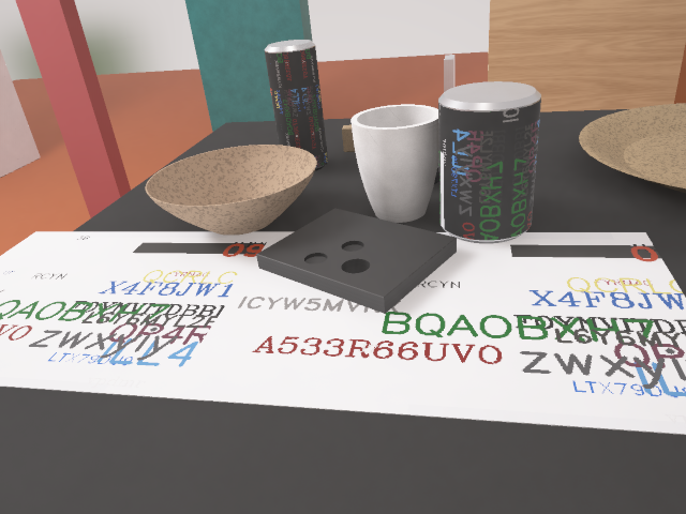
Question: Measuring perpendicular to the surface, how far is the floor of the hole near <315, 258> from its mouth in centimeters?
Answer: 0.3 centimeters

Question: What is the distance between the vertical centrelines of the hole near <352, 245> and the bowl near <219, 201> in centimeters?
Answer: 14.0 centimeters

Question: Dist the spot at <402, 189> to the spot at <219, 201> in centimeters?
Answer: 18.9 centimeters

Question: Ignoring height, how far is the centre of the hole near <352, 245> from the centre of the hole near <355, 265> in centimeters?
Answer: 3.1 centimeters

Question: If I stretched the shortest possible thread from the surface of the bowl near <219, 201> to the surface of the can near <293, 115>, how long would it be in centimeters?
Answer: 4.5 centimeters

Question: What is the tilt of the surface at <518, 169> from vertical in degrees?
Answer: 0 deg

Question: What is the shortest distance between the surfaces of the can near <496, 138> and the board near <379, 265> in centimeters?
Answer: 1.5 centimeters

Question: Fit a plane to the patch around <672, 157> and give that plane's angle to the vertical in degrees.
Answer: 90 deg

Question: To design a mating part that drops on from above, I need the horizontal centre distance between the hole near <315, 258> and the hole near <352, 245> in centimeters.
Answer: 3.2 centimeters

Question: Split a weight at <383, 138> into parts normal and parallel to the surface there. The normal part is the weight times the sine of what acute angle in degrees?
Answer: 1 deg

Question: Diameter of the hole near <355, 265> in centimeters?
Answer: 2.1 centimeters

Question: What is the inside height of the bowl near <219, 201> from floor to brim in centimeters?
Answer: 4.6 centimeters

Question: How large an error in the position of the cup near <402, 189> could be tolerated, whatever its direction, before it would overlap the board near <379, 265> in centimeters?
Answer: 1.6 centimeters

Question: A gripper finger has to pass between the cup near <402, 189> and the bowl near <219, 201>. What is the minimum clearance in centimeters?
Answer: 3.7 centimeters

